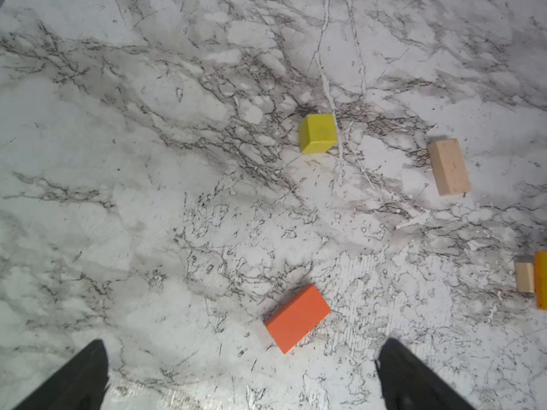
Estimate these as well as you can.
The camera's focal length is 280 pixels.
I want to know how far the glossy marble-look table seen at <91, 159> is from the camera. Round it. Don't use digits.
Twenty-six centimetres
What's the depth to point <418, 315>? Round it. Don't use digits.
Thirty-two centimetres
Give the depth of point <5, 143> relative to the camera. Round it. Don't use digits.
Twenty-four centimetres
